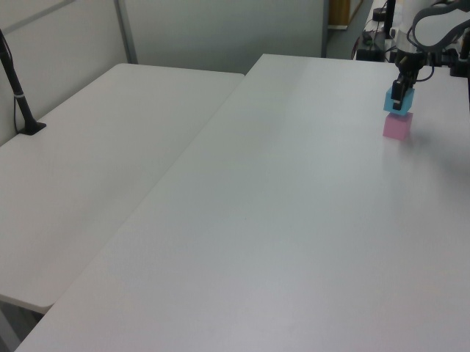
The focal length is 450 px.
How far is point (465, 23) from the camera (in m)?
0.962
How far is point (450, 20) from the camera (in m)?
0.977
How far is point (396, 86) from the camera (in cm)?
121.7
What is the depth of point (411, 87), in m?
1.295
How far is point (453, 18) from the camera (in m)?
0.971
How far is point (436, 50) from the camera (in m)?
1.041
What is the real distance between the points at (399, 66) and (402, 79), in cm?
3.6
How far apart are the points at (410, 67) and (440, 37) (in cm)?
19.5
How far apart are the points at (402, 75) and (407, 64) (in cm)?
3.4
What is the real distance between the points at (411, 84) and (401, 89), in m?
0.094
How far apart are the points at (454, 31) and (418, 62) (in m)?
0.205
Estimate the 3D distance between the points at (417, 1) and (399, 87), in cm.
22.3
